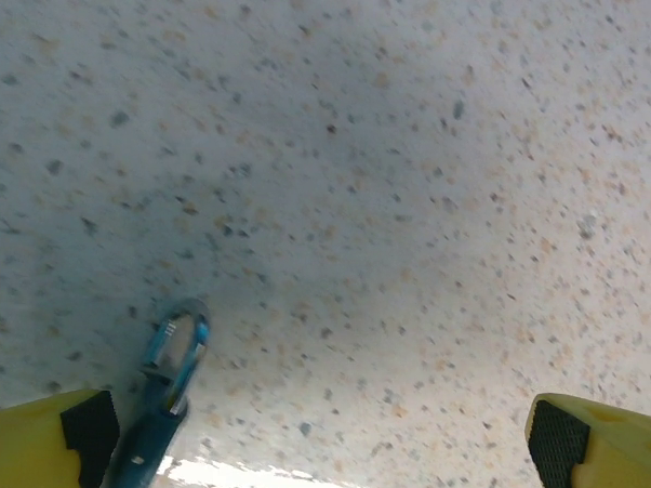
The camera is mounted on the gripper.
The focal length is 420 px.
Quick one: fingertip distance to the padlock seen at column 153, row 416?
[1] 8.5 cm
[2] 4.6 cm
Answer: 2
How far across, left or right, is the small silvery shackle seen at column 177, row 344 from the jaws?
[1] right by 3.7 cm
[2] left by 3.7 cm
Answer: 2
How far does the camera sit from the small silvery shackle seen at column 177, row 344?
[1] 18.8 cm
[2] 11.0 cm
Answer: 2
